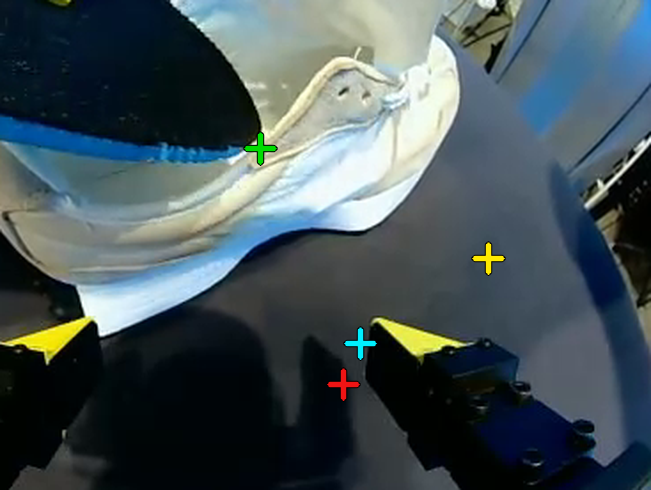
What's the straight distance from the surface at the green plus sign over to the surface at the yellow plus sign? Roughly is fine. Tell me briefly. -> Looks like 19cm.
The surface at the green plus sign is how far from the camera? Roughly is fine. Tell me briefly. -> Around 11cm.
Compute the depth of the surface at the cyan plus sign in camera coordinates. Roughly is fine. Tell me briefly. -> Roughly 19cm.
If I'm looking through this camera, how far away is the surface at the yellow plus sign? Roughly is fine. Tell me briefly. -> 24cm.
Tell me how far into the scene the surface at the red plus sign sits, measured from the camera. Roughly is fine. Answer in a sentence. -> It's about 18cm away.
